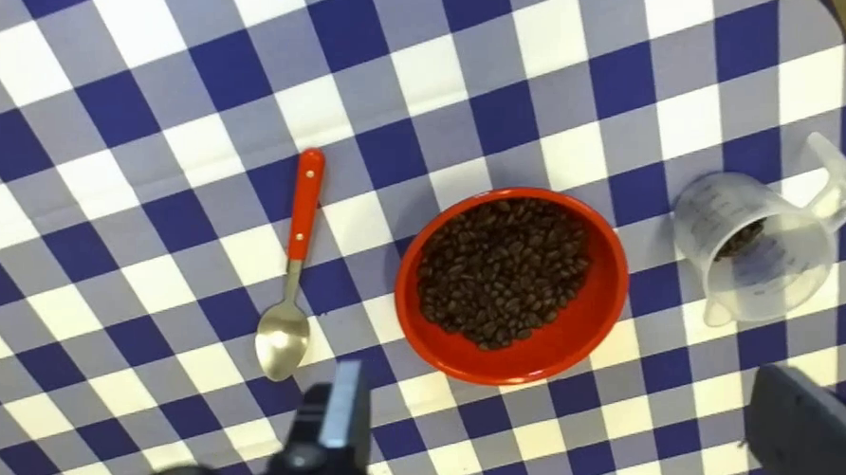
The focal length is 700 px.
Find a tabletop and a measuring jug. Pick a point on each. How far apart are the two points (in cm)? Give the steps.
Tabletop: at (103, 280), depth ≈ 53.2 cm
Measuring jug: at (778, 276), depth ≈ 50.1 cm
Gap across the image ≈ 49.9 cm
Depth gap = 53.2 - 50.1 = 3.1 cm
Distance = √(gap across the image² + depth gap²) = √(49.9² + 3.1²) = 50.0 cm
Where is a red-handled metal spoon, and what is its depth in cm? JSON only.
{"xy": [293, 269], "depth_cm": 52.6}
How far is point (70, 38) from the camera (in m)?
0.437
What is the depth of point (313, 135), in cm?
47.5
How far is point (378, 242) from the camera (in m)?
0.520
